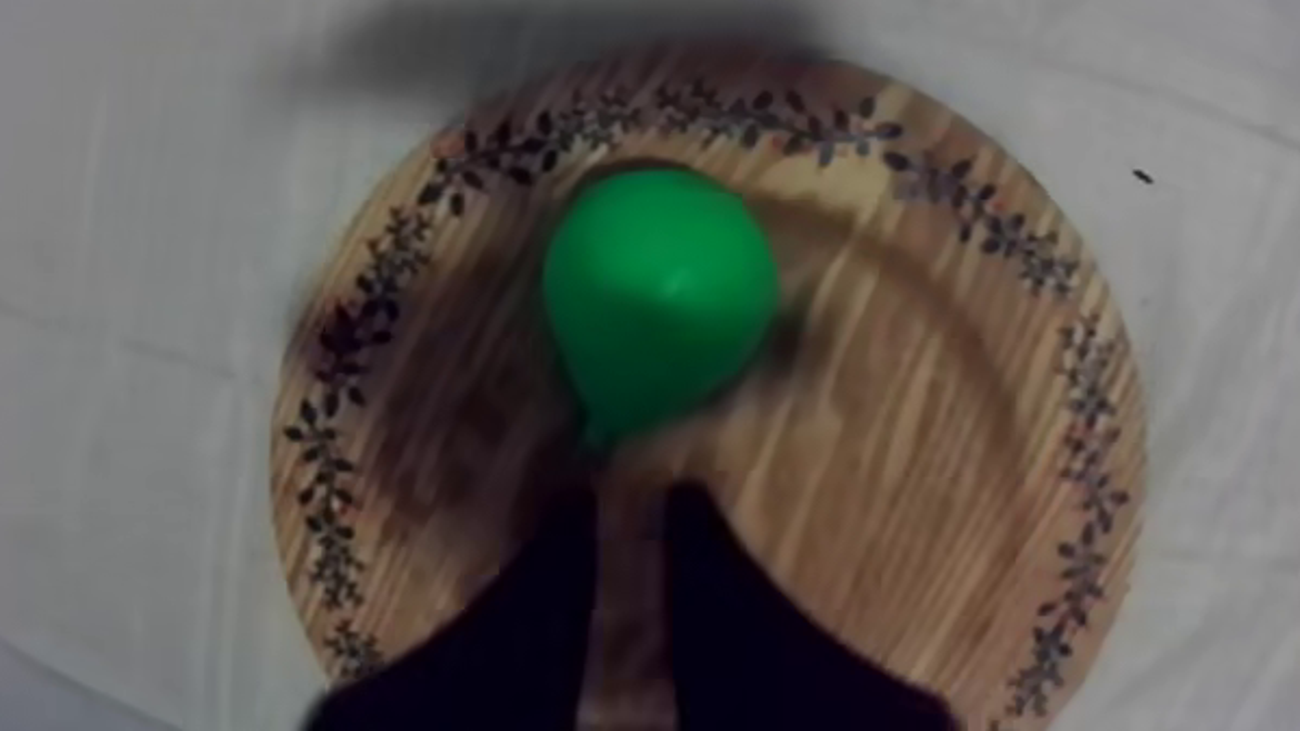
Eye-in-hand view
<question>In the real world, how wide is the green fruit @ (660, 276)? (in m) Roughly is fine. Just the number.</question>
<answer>0.06</answer>
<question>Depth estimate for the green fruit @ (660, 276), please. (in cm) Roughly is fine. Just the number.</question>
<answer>22</answer>
